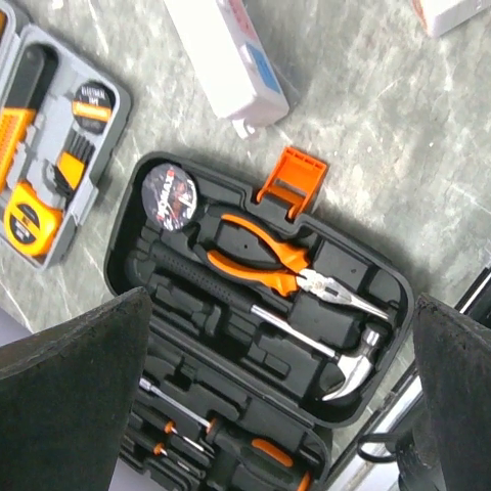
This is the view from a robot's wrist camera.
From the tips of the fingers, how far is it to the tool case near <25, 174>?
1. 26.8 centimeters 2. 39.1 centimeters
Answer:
2
